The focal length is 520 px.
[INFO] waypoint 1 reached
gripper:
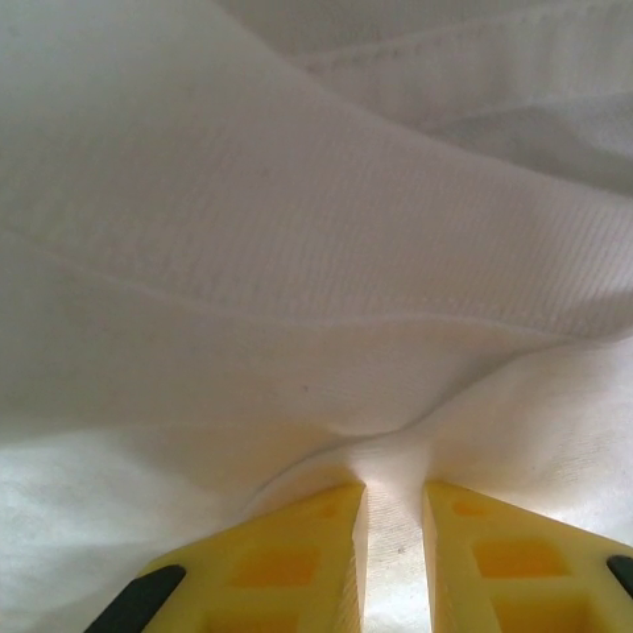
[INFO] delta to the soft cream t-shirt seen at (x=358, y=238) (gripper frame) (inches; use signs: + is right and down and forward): (-0.2, -2.1, -0.3)
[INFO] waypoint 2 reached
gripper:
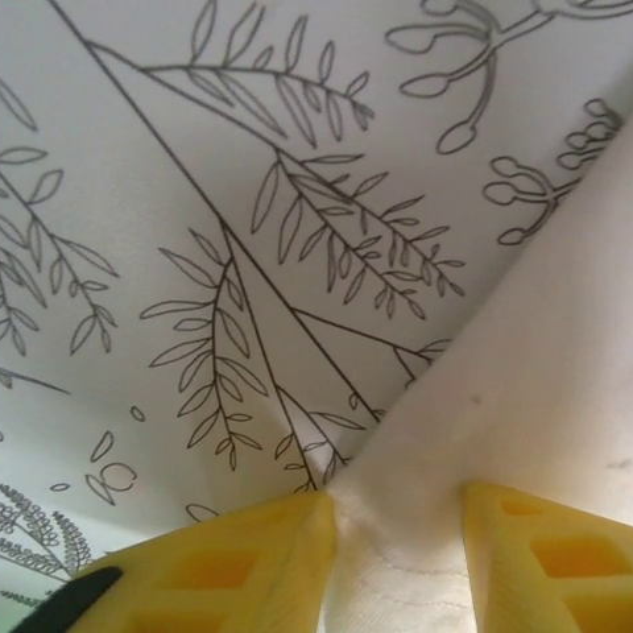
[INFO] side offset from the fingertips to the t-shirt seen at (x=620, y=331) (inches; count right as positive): 1.4
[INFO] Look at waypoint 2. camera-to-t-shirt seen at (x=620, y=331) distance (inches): 3.2
